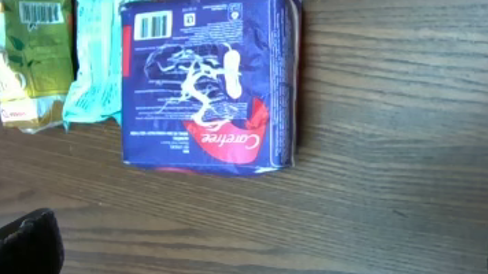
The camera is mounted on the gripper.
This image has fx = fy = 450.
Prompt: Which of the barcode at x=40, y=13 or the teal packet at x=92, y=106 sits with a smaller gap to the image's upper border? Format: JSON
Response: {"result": "the barcode"}

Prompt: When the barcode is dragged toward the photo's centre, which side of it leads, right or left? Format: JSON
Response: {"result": "right"}

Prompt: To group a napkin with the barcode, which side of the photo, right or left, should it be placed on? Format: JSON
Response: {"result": "left"}

